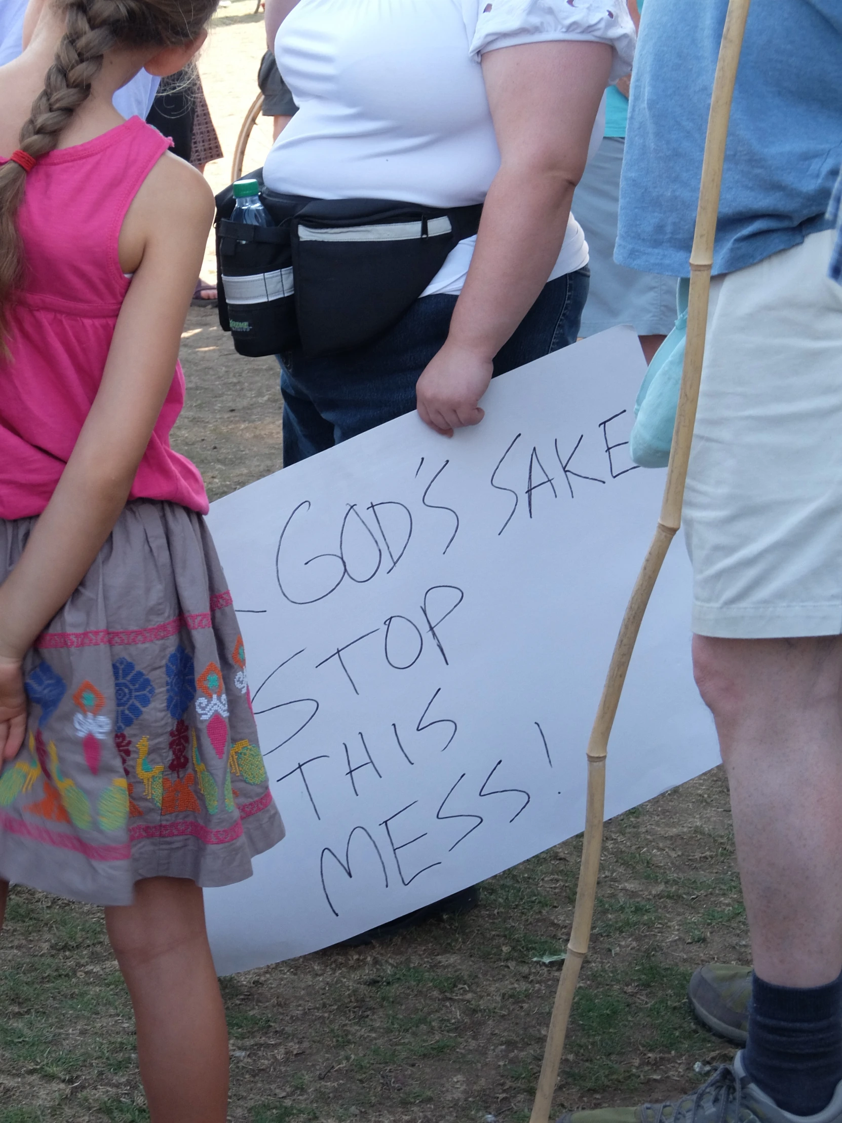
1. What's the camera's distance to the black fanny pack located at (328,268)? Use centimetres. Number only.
242
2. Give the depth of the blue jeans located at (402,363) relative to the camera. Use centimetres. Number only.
254
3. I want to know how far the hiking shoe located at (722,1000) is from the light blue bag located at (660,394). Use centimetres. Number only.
81
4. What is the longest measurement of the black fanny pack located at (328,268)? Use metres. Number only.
0.33
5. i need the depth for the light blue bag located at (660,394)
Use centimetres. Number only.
218
